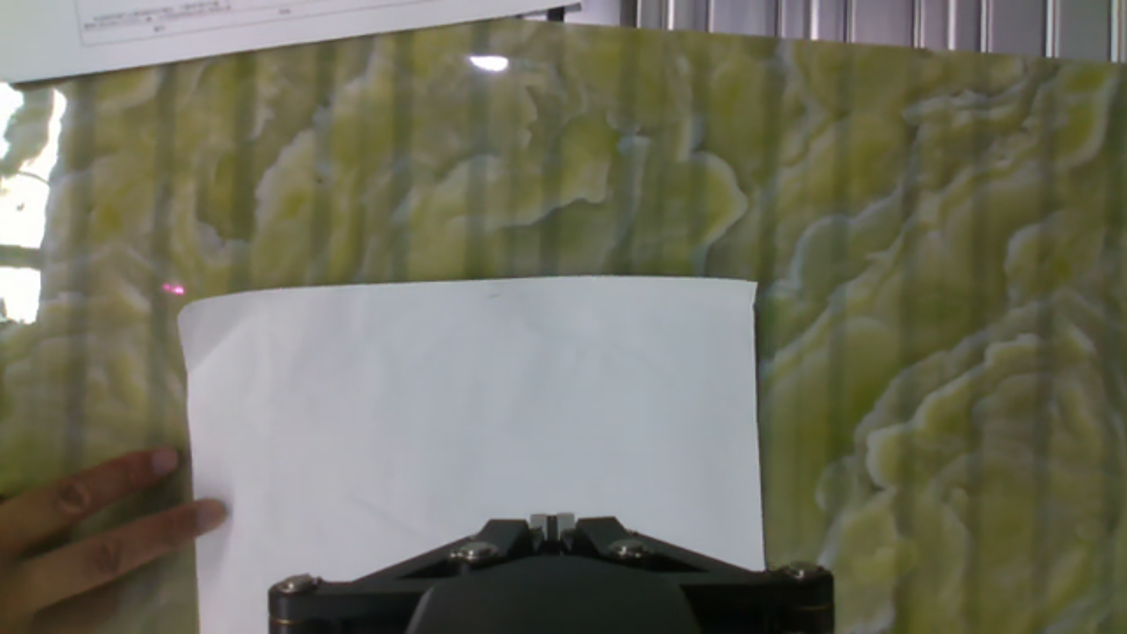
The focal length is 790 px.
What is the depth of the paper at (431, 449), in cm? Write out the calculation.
Real size ≈ 29.6 cm
Edge pixels: (191, 466), (755, 427)
Size in the image = √((755 − 191)² + (466 − 427)²) = 565 px
Distance = focal length × real size / size in the image = 790 × 29.6 / 565 = 41.4 cm
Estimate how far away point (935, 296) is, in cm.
44.4
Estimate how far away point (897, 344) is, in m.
0.442
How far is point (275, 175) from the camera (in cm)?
41.5
